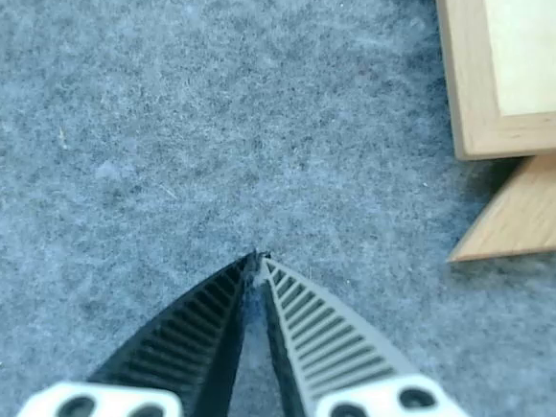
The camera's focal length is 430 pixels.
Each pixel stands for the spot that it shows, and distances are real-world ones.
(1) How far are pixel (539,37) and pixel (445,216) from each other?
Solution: 5.5 cm
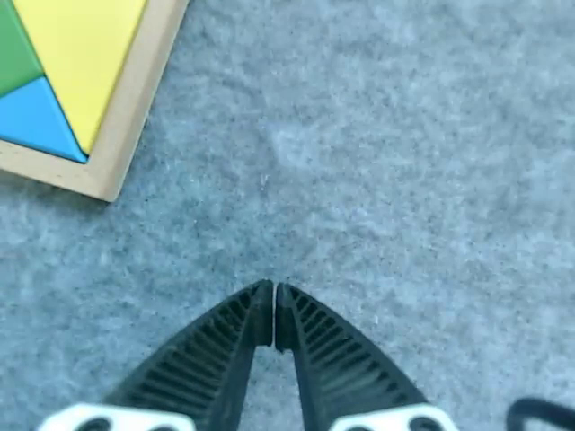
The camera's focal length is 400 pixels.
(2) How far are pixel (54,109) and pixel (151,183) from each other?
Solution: 3.8 cm
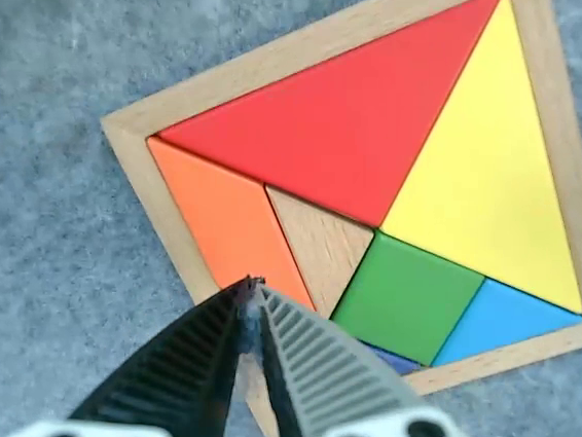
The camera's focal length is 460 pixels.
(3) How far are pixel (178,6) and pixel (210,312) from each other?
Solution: 8.4 cm
